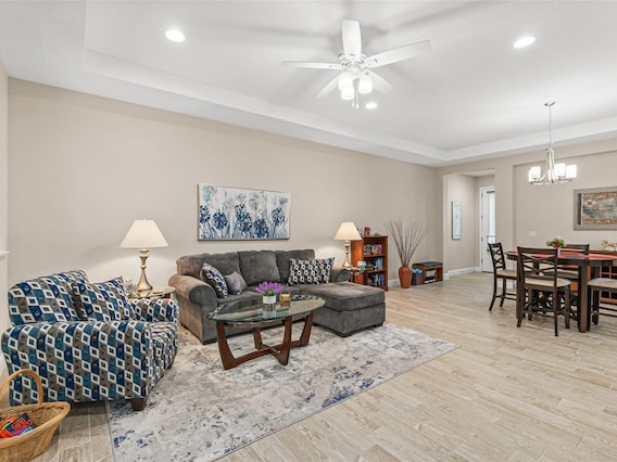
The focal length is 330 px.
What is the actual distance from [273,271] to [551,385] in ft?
10.7

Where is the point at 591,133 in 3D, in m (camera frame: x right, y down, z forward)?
(4.49, -1.54, 5.19)

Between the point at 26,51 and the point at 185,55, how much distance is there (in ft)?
4.19

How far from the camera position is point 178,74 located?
3.66 metres

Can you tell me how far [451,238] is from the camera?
8409 millimetres

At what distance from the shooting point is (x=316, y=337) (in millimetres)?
3735

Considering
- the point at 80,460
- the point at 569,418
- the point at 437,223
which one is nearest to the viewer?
the point at 80,460

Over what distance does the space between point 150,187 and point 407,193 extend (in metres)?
5.33

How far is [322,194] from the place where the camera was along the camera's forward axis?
5822 mm

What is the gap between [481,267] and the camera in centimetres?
926

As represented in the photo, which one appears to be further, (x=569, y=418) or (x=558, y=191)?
(x=558, y=191)

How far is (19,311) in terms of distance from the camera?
2.15m

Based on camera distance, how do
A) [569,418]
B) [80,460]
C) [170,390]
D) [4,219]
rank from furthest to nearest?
1. [4,219]
2. [170,390]
3. [569,418]
4. [80,460]

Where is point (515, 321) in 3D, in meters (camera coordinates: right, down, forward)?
(2.72, 1.19, 4.31)

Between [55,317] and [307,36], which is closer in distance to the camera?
[55,317]

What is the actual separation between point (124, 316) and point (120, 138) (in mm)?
2239

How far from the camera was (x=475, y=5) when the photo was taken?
2505 millimetres

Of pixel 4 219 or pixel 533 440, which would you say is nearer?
pixel 533 440

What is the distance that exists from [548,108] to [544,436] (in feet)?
14.6

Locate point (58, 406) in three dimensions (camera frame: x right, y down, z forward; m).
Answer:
(-1.50, 1.05, 2.00)

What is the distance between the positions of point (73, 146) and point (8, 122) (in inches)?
21.5

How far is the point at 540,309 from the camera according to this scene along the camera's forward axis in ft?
13.4

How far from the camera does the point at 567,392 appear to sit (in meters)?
2.49
